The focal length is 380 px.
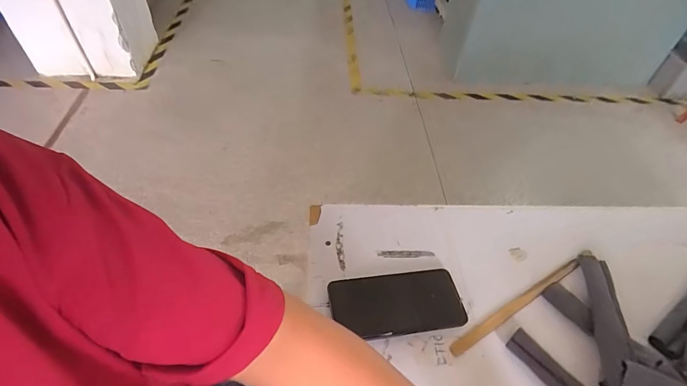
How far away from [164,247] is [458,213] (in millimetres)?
455

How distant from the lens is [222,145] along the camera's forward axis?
1.737 m

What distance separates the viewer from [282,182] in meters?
1.611

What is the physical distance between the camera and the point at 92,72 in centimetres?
206.1

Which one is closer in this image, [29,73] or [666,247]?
[666,247]

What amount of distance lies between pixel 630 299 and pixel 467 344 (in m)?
0.234

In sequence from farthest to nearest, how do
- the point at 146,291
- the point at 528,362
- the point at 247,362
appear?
the point at 528,362
the point at 247,362
the point at 146,291

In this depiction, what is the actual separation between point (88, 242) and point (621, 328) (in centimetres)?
53.6

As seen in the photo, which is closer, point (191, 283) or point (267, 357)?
point (191, 283)

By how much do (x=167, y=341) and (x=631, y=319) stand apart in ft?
1.738

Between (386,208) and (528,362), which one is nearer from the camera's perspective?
(528,362)

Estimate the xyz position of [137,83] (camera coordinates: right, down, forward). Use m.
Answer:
(-1.092, -0.582, 2.018)

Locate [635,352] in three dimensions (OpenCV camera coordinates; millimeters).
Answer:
(329, 181, 429)

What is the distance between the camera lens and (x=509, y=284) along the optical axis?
517 millimetres

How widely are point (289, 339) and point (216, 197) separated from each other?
4.674ft

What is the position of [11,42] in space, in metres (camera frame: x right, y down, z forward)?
(-1.757, -0.795, 2.010)

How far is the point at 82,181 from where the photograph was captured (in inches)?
8.83

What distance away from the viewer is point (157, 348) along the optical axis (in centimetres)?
25.3

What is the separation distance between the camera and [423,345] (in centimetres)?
45.3

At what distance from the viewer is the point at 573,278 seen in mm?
524

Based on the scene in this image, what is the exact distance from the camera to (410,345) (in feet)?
1.485

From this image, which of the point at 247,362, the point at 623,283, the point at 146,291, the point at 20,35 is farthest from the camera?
the point at 20,35

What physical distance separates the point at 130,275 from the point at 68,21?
7.520 ft
